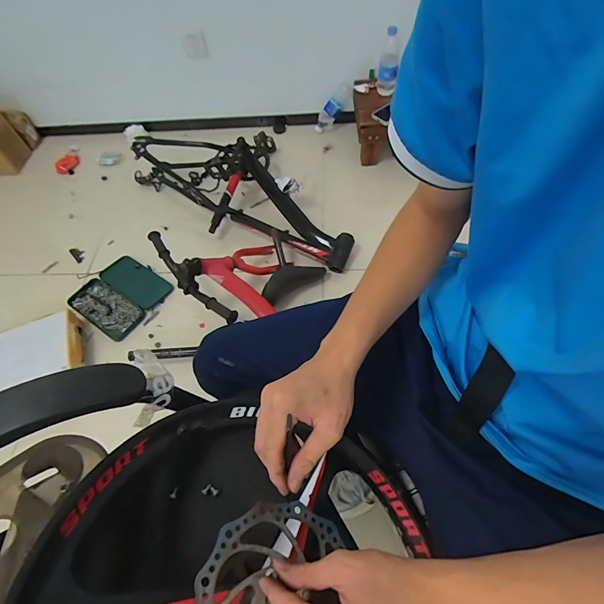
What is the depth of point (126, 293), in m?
1.126
